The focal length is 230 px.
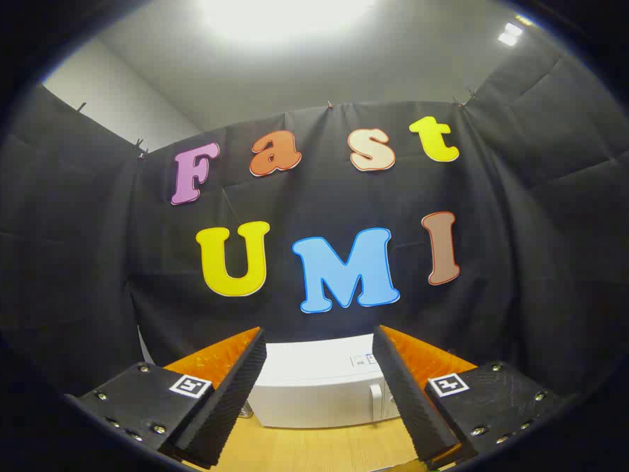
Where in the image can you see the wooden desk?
(310, 456)

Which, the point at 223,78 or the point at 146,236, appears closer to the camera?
the point at 146,236

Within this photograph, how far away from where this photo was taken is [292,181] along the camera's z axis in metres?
0.861

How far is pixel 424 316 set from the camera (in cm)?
70.8

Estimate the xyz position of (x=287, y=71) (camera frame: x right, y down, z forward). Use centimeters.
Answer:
(-28.9, -184.9, 168.9)

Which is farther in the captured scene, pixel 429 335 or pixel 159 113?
pixel 159 113

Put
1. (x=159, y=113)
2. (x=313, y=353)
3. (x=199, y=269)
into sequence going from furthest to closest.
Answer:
(x=159, y=113), (x=199, y=269), (x=313, y=353)

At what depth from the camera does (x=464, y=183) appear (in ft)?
2.535

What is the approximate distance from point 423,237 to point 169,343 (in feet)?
3.849

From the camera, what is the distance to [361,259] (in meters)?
0.758

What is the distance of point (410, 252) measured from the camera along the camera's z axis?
29.37 inches

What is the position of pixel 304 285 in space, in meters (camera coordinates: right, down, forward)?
(-0.034, 0.193, 0.771)

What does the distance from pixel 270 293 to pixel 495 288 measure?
34.04 inches

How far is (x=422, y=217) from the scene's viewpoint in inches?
30.16

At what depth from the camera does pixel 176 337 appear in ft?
2.557

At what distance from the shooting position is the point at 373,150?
0.852 metres

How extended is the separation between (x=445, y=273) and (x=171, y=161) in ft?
4.506

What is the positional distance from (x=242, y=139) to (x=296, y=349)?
39.77 inches
